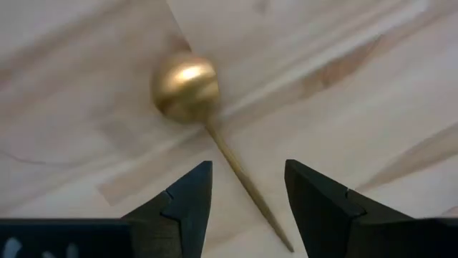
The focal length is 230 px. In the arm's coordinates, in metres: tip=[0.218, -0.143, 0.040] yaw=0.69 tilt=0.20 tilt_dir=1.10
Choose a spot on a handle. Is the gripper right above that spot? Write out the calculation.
Handle: at (243, 182)
Where the gripper would land: (230, 137)
Gap right in the picture ≈ 0.010 m
Gap up in the picture ≈ -0.035 m
Picture right, in the arm's axes = (cos(yaw), sin(yaw)) = (cos(0.69), sin(0.69)) = (0.771, 0.637)
Picture up, in the arm's axes = (-sin(yaw), cos(yaw)) = (-0.637, 0.771)
Move = gap right * picture right + gap up * picture up = 0.010 * (0.771, 0.637) + (-0.035) * (-0.637, 0.771) = (0.030, -0.021) m
New position = tip + move = (0.218, -0.143) + (0.030, -0.021) = (0.248, -0.164) m
Length of the move = sqrt(0.030^2 + (-0.021)^2) = 0.037 m
Lined up (within 0.02 m)? 0.037 >= 0.02, so no
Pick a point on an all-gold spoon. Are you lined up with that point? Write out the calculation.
All-gold spoon: at (184, 88)
Where the gripper would land: (230, 137)
Gap right in the picture ≈ -0.030 m
Gap up in the picture ≈ 0.035 m
Picture right, in the arm's axes = (cos(yaw), sin(yaw)) = (cos(0.69), sin(0.69)) = (0.771, 0.637)
Picture up, in the arm's axes = (-sin(yaw), cos(yaw)) = (-0.637, 0.771)
Move = gap right * picture right + gap up * picture up = -0.030 * (0.771, 0.637) + 0.035 * (-0.637, 0.771) = (-0.045, 0.008) m
New position = tip + move = (0.218, -0.143) + (-0.045, 0.008) = (0.173, -0.135) m
Length of the move = sqrt((-0.045)^2 + 0.008^2) = 0.046 m
Lined up (within 0.02 m)? 0.046 >= 0.02, so no
